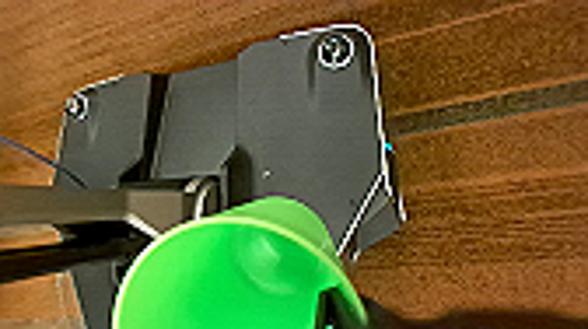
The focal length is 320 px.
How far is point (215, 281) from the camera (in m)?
0.160
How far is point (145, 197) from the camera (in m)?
0.380
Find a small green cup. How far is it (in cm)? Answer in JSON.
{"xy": [236, 271], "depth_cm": 17.1}
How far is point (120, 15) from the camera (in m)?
1.027
